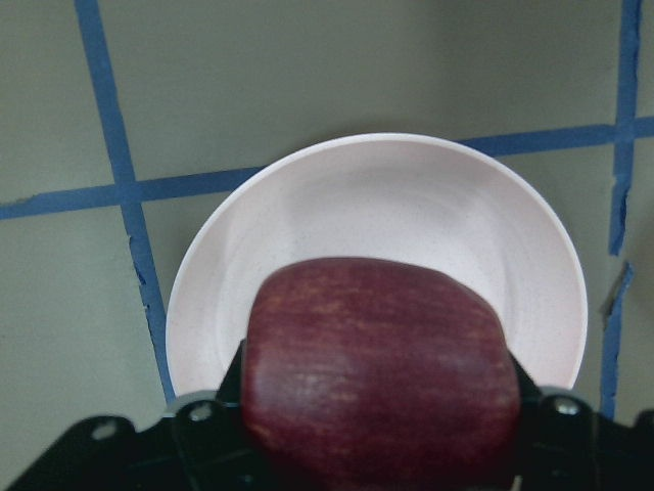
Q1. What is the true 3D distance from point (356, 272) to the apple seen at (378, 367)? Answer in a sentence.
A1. The direct distance between point (356, 272) and the apple seen at (378, 367) works out to 2.7cm.

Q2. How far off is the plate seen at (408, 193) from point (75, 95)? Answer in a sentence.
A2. The vector from point (75, 95) to the plate seen at (408, 193) has a length of 15.8cm.

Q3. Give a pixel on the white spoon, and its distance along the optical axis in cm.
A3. I can't find the white spoon in this picture.

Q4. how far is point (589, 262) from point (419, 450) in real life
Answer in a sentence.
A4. The real-world distance between point (419, 450) and point (589, 262) is approximately 18.8cm.

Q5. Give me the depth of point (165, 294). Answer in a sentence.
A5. The z-distance from the camera to point (165, 294) is 24.1cm.

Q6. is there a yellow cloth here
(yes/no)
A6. No

